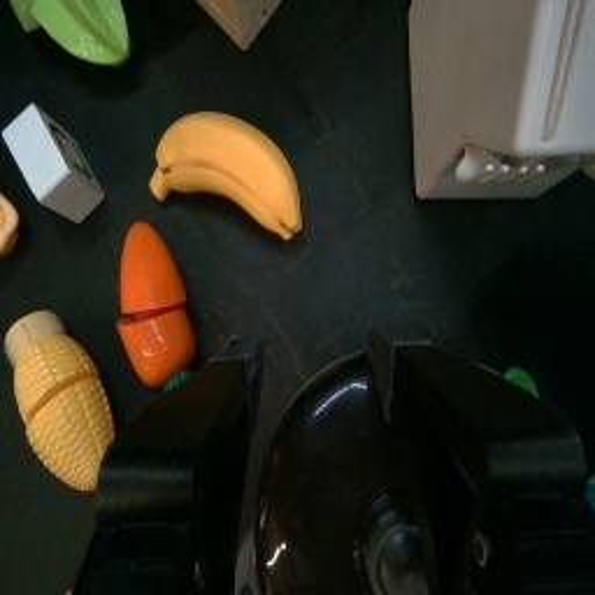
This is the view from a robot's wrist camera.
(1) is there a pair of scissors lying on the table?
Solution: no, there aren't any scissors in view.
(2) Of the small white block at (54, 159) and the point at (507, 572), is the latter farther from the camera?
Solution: no
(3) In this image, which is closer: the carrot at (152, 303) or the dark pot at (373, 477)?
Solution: the dark pot
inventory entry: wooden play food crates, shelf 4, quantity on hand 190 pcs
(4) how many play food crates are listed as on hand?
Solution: 190 pcs
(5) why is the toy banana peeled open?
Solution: the banana isn't peeled, it's whole with its skin on.
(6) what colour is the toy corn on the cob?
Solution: the corn is yellow.
